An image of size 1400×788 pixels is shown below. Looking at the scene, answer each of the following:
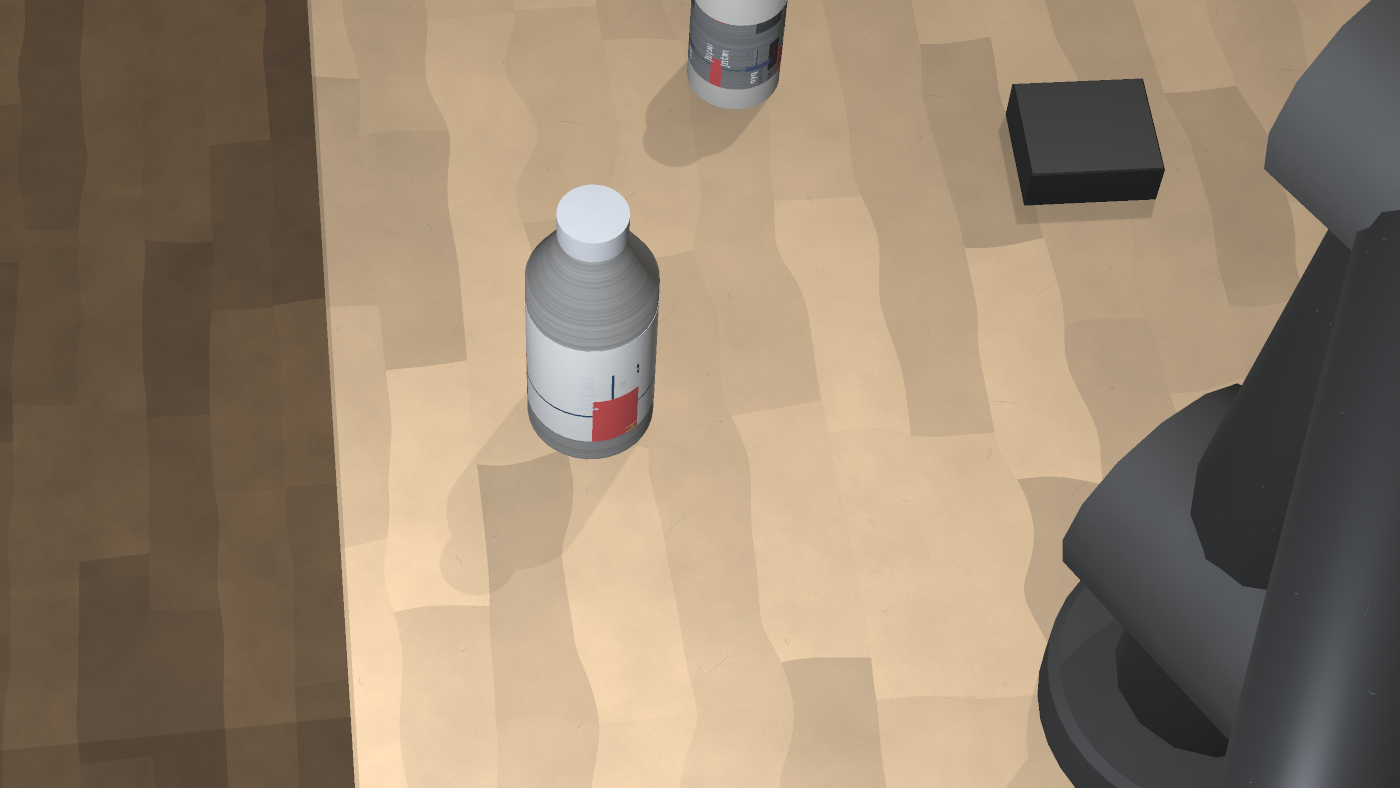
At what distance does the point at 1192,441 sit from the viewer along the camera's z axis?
968 mm

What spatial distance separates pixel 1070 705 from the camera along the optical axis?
3.453 feet

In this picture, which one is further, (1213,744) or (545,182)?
(545,182)

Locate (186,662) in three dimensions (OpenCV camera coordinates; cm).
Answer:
(-37.8, 19.8, 188.9)

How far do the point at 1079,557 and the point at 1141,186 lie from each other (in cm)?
29.6

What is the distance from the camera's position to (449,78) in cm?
126.6

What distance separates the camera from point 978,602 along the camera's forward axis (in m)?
1.117

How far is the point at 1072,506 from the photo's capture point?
45.12 inches

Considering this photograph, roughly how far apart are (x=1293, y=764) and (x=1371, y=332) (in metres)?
0.138

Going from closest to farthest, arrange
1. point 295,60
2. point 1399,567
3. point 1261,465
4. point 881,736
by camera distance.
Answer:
1. point 1399,567
2. point 1261,465
3. point 881,736
4. point 295,60

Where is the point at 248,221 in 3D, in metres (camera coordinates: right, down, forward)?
(-0.371, -0.142, 2.112)

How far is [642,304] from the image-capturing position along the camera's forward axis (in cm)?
107.0

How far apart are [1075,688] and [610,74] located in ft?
1.328

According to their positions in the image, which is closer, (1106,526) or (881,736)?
(1106,526)

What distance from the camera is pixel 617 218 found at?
3.423 feet

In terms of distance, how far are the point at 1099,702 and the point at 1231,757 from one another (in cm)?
28.7

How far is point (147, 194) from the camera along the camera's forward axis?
2.123m
